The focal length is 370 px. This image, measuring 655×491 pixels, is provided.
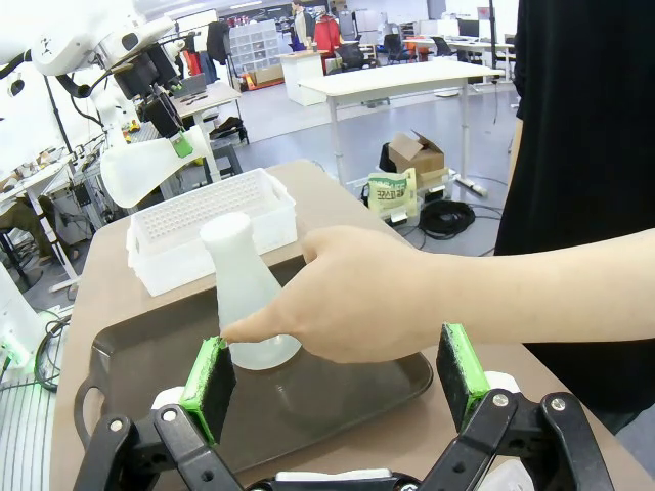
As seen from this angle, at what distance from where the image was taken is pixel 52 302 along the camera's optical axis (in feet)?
6.812

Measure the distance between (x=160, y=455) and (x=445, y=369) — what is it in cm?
9.4

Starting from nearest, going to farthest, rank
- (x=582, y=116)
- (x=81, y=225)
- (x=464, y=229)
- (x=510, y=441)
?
(x=510, y=441)
(x=582, y=116)
(x=464, y=229)
(x=81, y=225)

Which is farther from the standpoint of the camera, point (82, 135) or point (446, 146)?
point (446, 146)

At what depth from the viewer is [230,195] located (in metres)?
0.733

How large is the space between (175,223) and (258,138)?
376.3 cm

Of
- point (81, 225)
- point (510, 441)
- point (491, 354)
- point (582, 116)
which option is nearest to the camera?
point (510, 441)

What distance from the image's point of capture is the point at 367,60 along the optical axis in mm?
5737

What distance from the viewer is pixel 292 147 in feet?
12.567

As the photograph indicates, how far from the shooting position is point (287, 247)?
626 millimetres

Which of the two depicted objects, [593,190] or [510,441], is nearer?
[510,441]

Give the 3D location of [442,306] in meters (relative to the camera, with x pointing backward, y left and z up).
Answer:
(-0.194, -0.062, -0.028)

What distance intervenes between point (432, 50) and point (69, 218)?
6.347m

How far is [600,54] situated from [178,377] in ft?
1.934

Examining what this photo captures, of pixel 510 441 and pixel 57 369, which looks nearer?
pixel 510 441

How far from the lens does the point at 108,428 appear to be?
0.084 m

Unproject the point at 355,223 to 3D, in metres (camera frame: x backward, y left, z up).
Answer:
(-0.656, -0.048, 0.056)

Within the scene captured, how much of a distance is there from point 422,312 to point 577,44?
0.317 m

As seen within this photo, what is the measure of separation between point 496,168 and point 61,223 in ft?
12.172

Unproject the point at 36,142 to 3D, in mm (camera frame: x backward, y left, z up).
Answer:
(-2177, 2308, 888)

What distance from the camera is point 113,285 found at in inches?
23.93

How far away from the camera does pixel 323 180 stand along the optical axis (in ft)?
2.689

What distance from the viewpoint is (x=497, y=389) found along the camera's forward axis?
3.71 inches
